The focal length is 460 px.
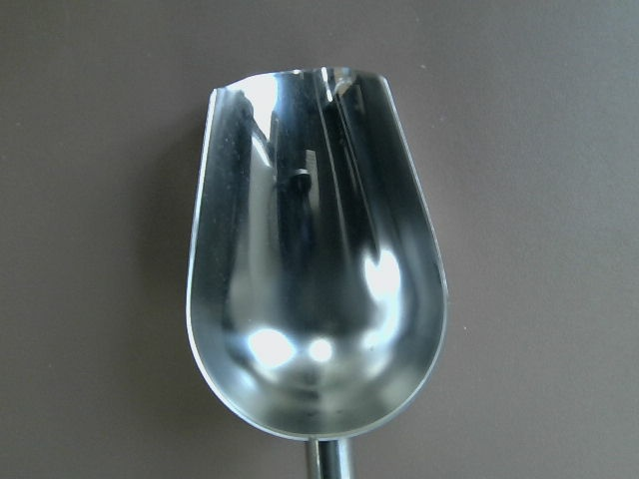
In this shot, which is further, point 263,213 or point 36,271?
point 36,271

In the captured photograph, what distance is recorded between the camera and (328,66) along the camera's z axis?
0.203 m

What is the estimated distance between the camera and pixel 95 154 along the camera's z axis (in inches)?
8.41

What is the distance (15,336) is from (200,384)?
0.308 ft

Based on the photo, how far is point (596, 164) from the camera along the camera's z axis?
204 mm

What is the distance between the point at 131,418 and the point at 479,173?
20.3 cm

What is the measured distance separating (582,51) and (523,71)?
26 mm

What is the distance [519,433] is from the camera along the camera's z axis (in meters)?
0.219

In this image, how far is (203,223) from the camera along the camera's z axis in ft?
0.632

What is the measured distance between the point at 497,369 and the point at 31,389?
0.743 feet

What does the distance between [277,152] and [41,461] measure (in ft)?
0.646

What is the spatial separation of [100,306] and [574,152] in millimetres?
230

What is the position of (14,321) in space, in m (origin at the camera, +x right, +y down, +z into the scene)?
(-0.149, 0.041, 0.224)

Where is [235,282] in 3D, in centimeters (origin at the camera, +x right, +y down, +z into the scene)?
(-3.5, 1.9, 19.0)

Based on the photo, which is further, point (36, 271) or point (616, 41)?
point (36, 271)

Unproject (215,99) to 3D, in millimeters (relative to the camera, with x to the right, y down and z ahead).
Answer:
(-44, -57, 191)

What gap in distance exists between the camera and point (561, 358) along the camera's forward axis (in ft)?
0.703

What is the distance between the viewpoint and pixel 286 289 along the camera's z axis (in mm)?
189

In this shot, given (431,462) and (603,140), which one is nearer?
(603,140)

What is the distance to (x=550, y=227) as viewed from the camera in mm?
208

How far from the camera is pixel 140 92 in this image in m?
0.210
